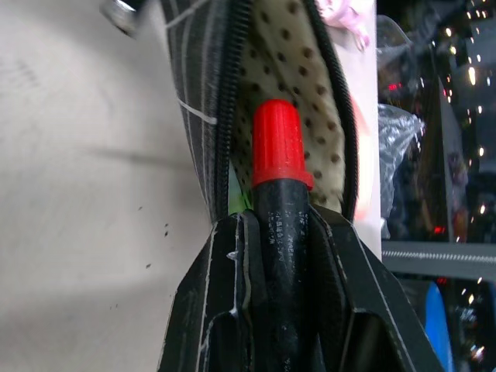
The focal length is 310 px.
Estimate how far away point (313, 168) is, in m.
0.108
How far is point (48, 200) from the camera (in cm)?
14.4
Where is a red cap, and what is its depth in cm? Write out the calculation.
Position in the image: (277, 141)
Edge pixels: (253, 144), (302, 144)
Apparent size = 302 - 253 = 49 px
Actual size: about 1.6 cm
Distance from the camera = focal length * actual size / apparent size = 310 * 1.6 / 49 = 10.1 cm
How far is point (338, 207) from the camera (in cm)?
11.0
